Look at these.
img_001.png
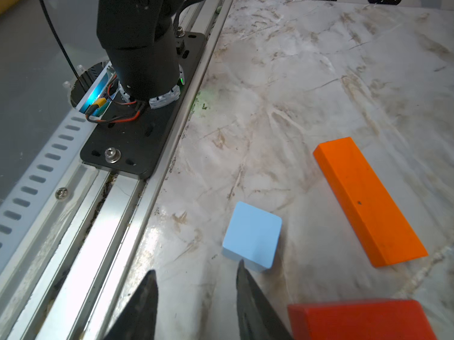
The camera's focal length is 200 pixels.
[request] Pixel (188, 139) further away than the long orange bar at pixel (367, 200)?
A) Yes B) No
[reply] A
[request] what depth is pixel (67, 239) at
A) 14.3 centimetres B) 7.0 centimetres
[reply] A
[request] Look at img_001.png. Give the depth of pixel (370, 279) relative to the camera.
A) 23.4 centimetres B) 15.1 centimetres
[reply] B
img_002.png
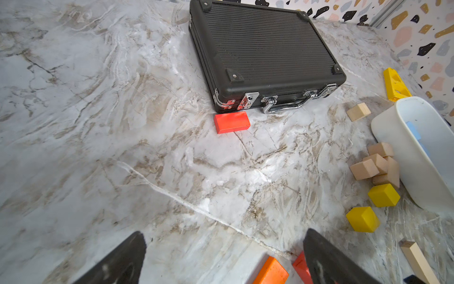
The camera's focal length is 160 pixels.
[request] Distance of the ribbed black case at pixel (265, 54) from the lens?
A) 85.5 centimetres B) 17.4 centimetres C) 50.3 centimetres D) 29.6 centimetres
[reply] D
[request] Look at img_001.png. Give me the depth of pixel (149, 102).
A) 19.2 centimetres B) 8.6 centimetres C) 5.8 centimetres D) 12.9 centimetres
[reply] A
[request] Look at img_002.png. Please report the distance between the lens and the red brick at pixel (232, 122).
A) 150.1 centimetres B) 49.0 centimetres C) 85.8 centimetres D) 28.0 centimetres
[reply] D
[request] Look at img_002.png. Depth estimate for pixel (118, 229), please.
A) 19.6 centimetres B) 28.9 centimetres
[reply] A
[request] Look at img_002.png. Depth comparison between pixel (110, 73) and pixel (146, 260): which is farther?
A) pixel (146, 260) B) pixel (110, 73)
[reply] B
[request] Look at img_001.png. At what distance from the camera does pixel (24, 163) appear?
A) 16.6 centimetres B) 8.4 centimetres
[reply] A
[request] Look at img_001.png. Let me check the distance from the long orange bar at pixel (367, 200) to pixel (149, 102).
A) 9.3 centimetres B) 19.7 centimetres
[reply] B
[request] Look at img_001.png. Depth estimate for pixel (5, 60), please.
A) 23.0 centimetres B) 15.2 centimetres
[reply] A
